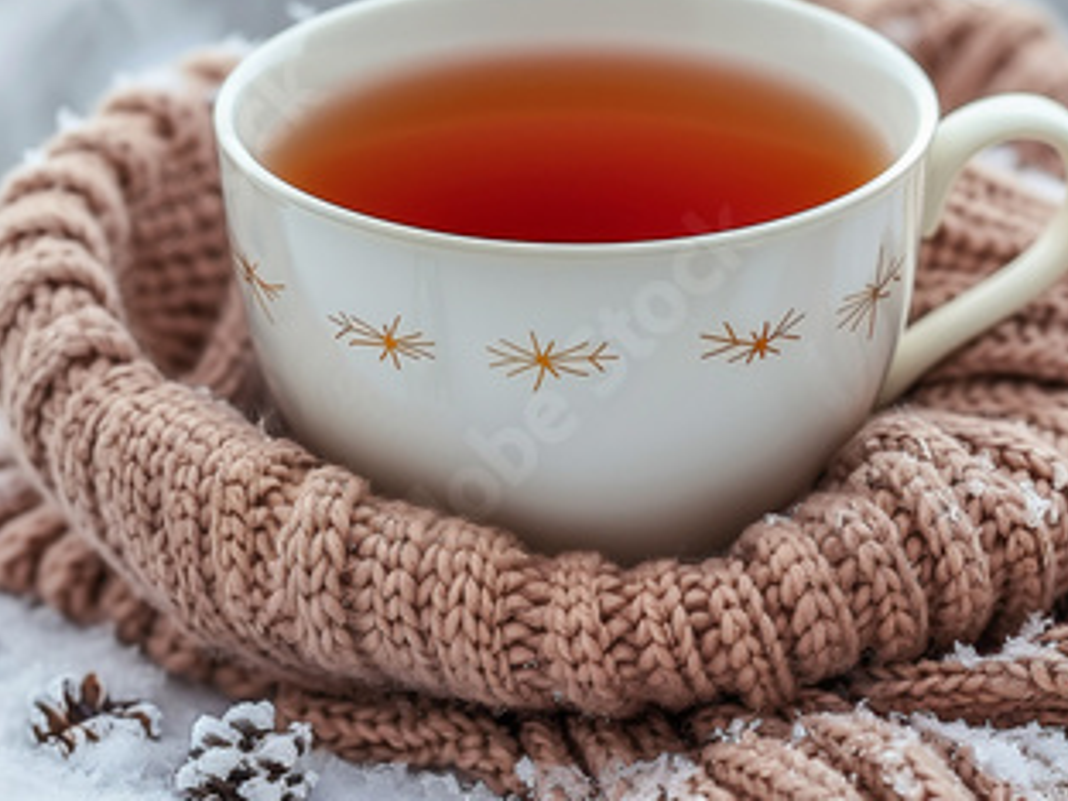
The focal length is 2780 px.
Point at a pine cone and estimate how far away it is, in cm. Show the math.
Pixel: (87, 713)
Edge pixels: (32, 713), (159, 717)
Apparent size = sqrt((159 - 32)**2 + (717 - 713)**2) = 127 px
Physical size ~ 1.7 cm
Depth = focal length * physical size / apparent size = 2780 * 1.7 / 127 = 37.2 cm
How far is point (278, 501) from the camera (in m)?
0.370
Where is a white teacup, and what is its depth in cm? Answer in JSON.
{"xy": [614, 323], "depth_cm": 35.4}
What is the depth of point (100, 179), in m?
0.420
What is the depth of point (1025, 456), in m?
0.385
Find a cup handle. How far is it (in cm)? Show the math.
Pixel: (1032, 258)
Edge pixels: (881, 405), (1056, 104)
Apparent size = sqrt((1056 - 881)**2 + (405 - 104)**2) = 348 px
Physical size ~ 5.1 cm
Depth = focal length * physical size / apparent size = 2780 * 5.1 / 348 = 40.7 cm
